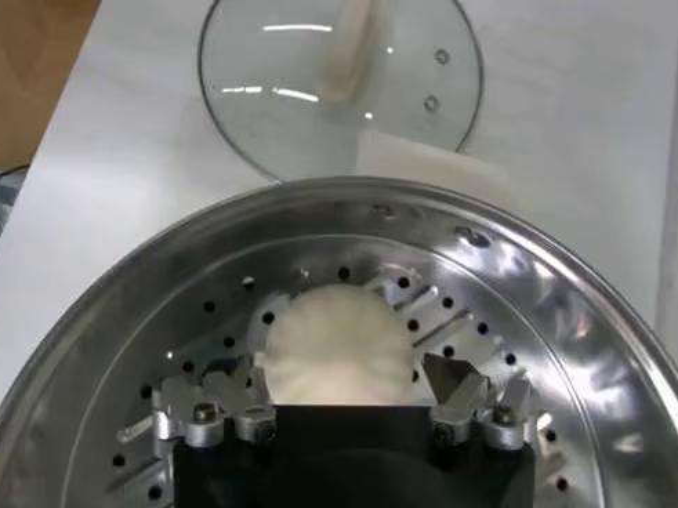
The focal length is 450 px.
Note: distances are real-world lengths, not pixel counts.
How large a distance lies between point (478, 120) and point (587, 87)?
13.0 cm

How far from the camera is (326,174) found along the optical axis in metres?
0.427

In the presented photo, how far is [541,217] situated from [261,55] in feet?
1.043

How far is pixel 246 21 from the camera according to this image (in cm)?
45.3

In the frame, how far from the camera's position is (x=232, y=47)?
1.460 feet

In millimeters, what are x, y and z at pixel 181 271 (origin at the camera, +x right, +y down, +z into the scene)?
(-81, 9, 227)

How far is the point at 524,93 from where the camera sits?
0.475 m

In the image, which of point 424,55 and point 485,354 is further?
point 424,55

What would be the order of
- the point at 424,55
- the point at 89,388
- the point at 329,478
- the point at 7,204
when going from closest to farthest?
the point at 329,478
the point at 89,388
the point at 424,55
the point at 7,204

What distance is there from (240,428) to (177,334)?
11.0 centimetres

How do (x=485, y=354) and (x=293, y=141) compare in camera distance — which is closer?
(x=485, y=354)

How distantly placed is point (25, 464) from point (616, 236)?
495 mm

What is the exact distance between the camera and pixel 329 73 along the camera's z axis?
39.8 centimetres

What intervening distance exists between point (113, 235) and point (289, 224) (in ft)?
0.777

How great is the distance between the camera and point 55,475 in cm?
20.6

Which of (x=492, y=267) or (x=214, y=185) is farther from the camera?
(x=214, y=185)

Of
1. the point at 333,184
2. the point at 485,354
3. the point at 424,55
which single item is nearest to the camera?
the point at 333,184

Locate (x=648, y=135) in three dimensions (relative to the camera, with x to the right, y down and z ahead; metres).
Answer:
(0.320, -0.122, 0.481)

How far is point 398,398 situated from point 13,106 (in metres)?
1.381

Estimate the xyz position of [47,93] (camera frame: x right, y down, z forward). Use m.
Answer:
(-0.794, -0.438, 1.187)

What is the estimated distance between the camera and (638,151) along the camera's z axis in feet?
1.562

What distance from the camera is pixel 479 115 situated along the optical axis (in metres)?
0.463

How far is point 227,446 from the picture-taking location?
0.471 ft
